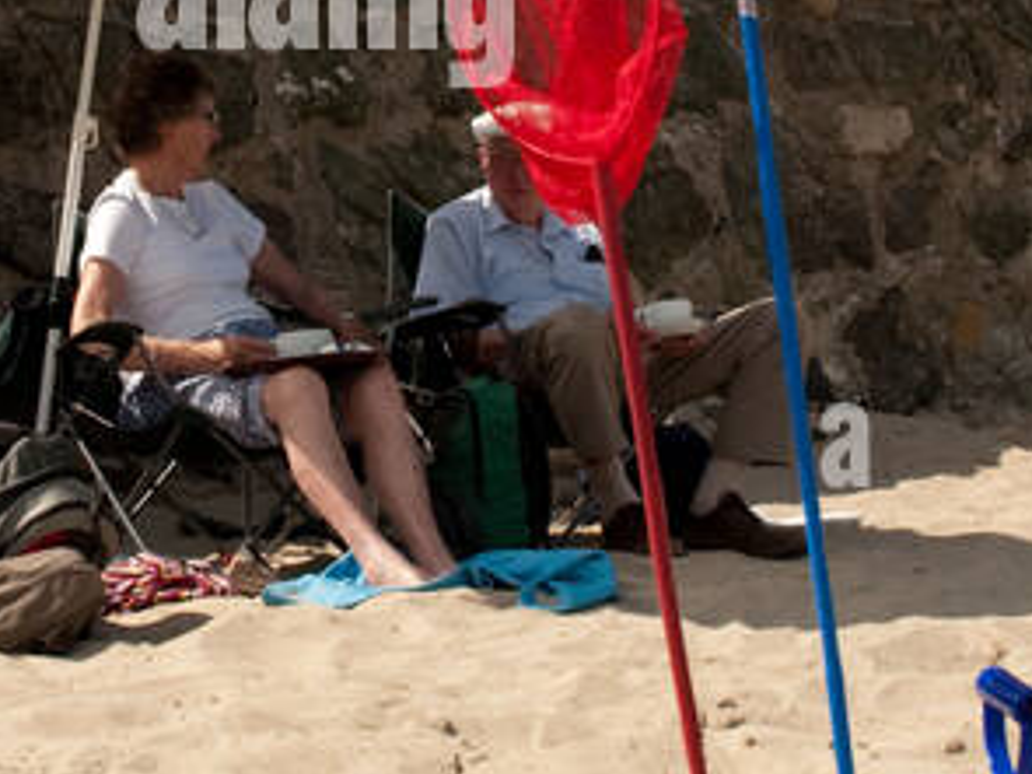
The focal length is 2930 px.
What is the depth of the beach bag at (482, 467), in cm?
580.1
